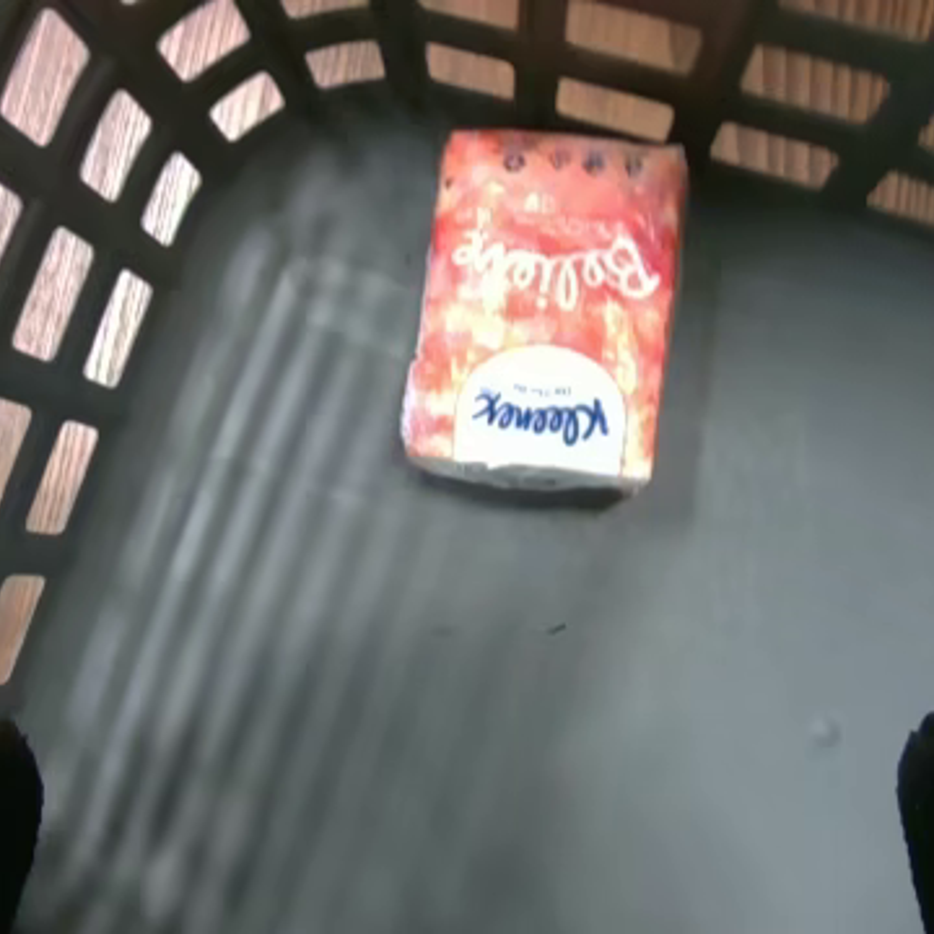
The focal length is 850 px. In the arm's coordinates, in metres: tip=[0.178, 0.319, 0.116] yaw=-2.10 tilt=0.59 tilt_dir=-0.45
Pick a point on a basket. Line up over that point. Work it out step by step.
Basket: at (411, 704)
Going straight down, the gripper lands at: (495, 673)
Offset right in the picture ≈ -0.019 m
Offset up in the picture ≈ -0.008 m
Picture right, in the arm's axes = (cos(yaw), sin(yaw)) = (cos(-2.10), sin(-2.10)) = (-0.505, -0.863)
Picture up, in the arm's axes = (-sin(yaw), cos(yaw)) = (0.863, -0.505)
Move = offset right × picture right + offset up × picture up = -0.019 × (-0.505, -0.863) + (-0.008) × (0.863, -0.505) = (0.003, 0.020) m
Goal = tip + move = (0.178, 0.319) + (0.003, 0.020) = (0.181, 0.339) m
Length of the move = √(0.003² + 0.020²) = 0.02022 m
Lined up before moving (within 0.02 m)? 0.02022 ≥ 0.02, so no
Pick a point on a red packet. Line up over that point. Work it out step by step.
Red packet: at (533, 398)
Going straight down, the gripper lands at: (495, 673)
Offset right in the picture ≈ 0.009 m
Offset up in the picture ≈ 0.060 m
Picture right, in the arm's axes = (cos(yaw), sin(yaw)) = (cos(-2.10), sin(-2.10)) = (-0.505, -0.863)
Picture up, in the arm's axes = (-sin(yaw), cos(yaw)) = (0.863, -0.505)
Move = offset right × picture right + offset up × picture up = 0.009 × (-0.505, -0.863) + 0.060 × (0.863, -0.505) = (0.047, -0.038) m
Goal = tip + move = (0.178, 0.319) + (0.047, -0.038) = (0.225, 0.281) m
Length of the move = √(0.047² + (-0.038)²) = 0.060 m
Lined up before moving (within 0.02 m)? 0.060 ≥ 0.02, so no
